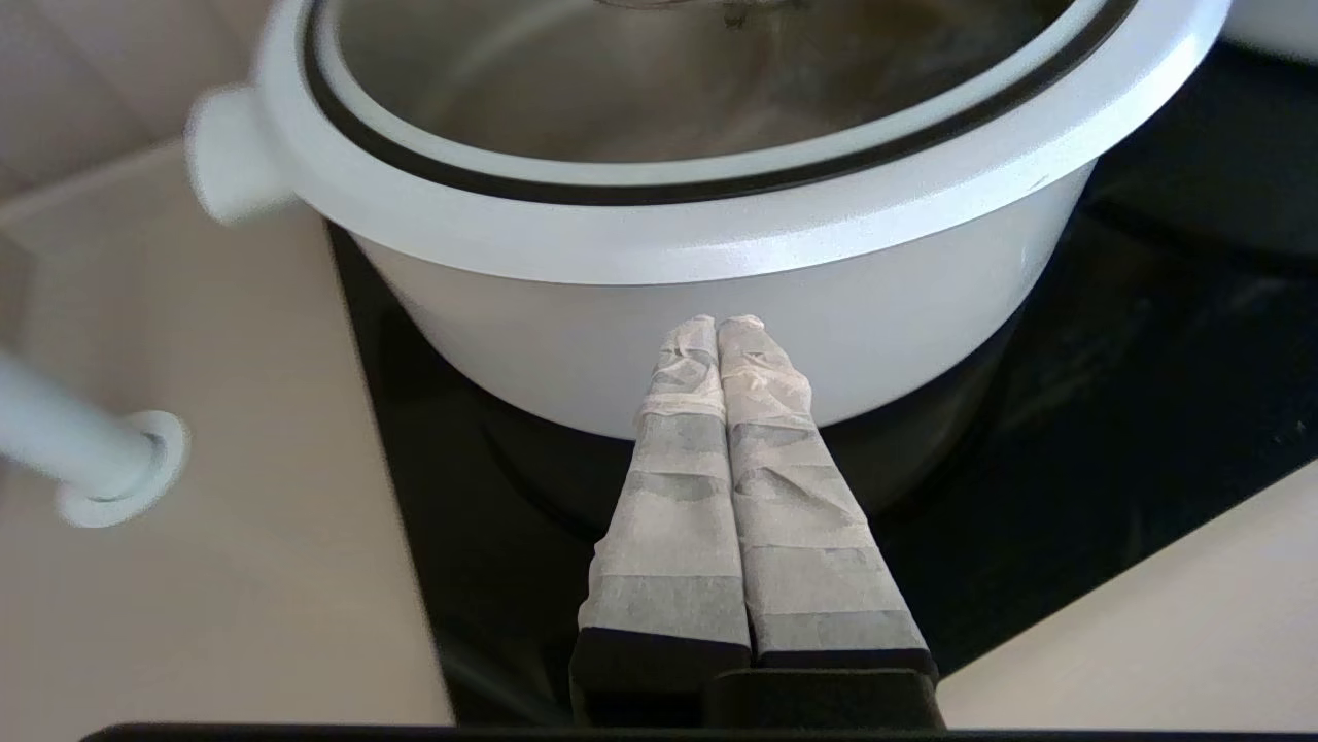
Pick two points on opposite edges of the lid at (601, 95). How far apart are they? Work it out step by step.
Actual size ≈ 21.7 cm
Edges: (318, 95), (1028, 95)
Size in the image = 1028 - 318 = 710 px
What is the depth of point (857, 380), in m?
0.23
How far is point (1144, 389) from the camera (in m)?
0.25
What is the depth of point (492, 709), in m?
0.23
